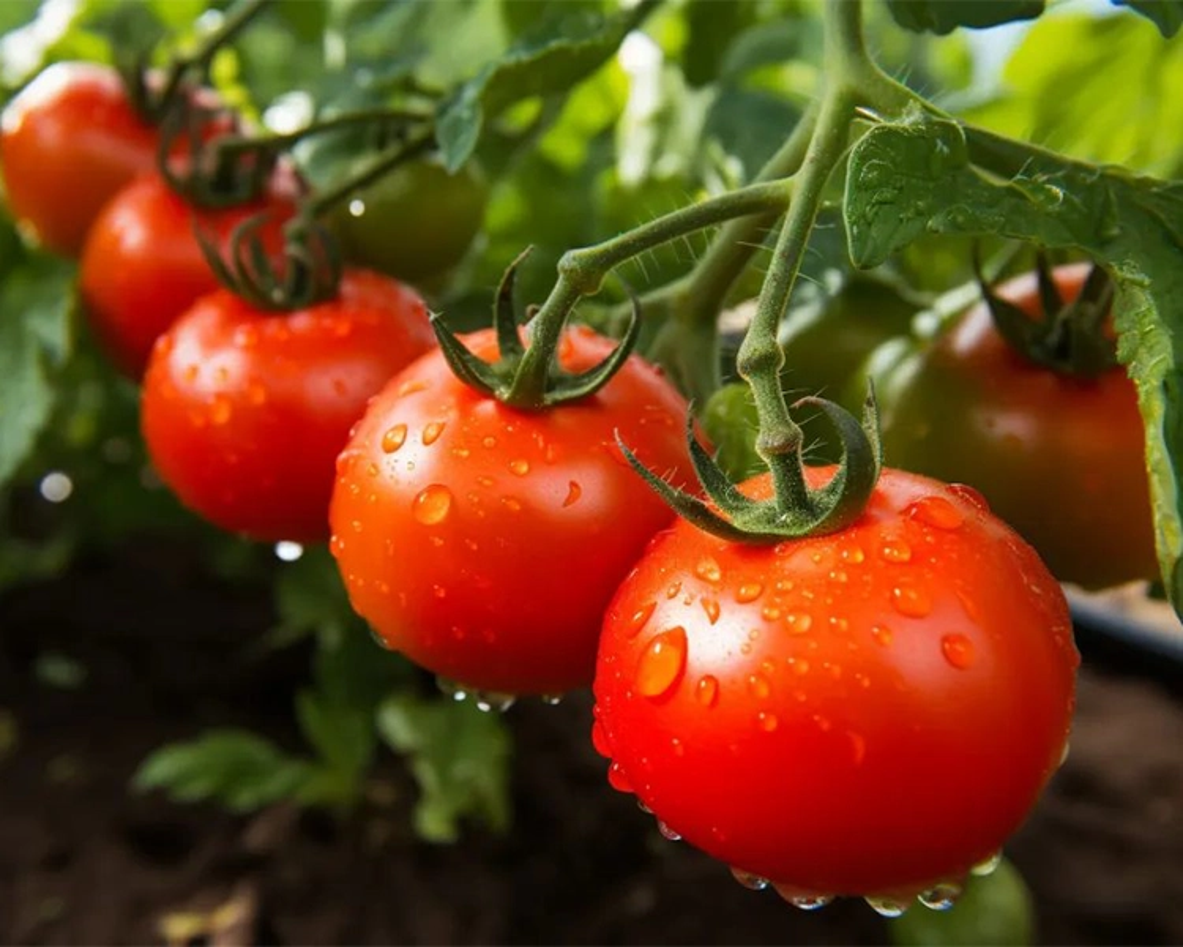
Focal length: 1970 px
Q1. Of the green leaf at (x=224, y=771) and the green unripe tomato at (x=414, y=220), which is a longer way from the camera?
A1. the green leaf

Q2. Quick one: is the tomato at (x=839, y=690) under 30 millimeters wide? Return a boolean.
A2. false

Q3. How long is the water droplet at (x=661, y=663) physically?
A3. 11 millimeters

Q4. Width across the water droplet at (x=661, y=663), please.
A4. 6 millimeters

